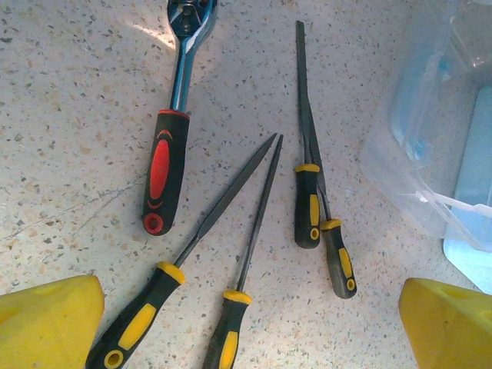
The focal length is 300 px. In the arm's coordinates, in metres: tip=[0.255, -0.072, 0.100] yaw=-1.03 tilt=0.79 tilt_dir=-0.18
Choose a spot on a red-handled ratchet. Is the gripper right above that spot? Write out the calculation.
Red-handled ratchet: pixel (165, 165)
Where the gripper would land: (163, 257)
Offset right in the picture: about -0.004 m
Offset up in the picture: about 0.049 m
Picture right, in the arm's axes = (cos(yaw), sin(yaw)) = (cos(-1.03), sin(-1.03)) = (0.515, -0.857)
Picture up, in the arm's axes = (-sin(yaw), cos(yaw)) = (0.857, 0.515)
Move = offset right * picture right + offset up * picture up = -0.004 * (0.515, -0.857) + 0.049 * (0.857, 0.515) = (0.040, 0.029) m
Goal = tip + move = (0.255, -0.072) + (0.040, 0.029) = (0.295, -0.043) m
Distance to move = sqrt(0.040^2 + 0.029^2) = 0.049 m
Lined up (within 0.02 m)? 0.049 >= 0.02, so no
